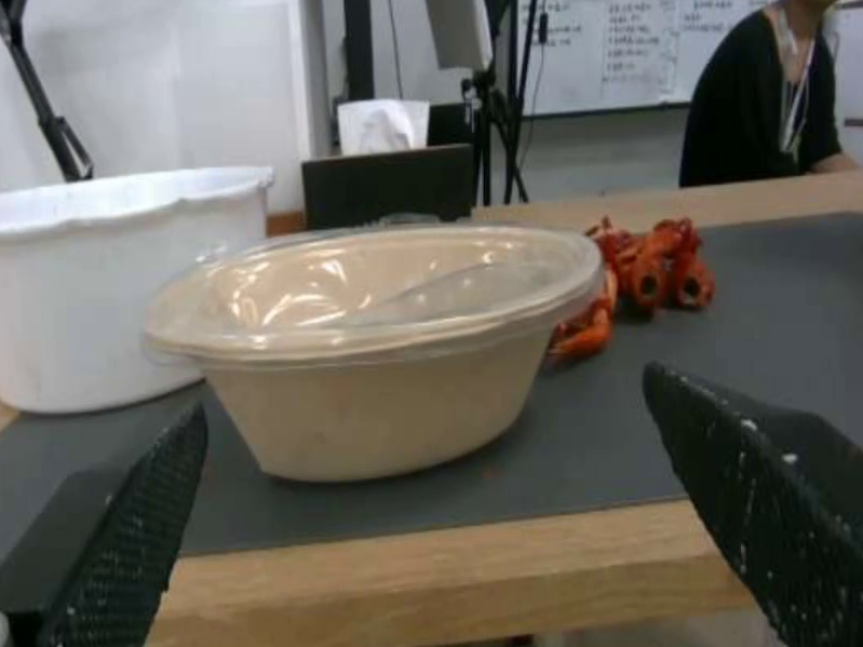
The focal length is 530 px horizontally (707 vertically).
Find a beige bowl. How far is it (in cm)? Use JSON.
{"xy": [378, 360], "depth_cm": 17.3}
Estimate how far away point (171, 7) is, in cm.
72.0
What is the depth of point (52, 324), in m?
0.286
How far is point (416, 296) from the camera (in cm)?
27.0
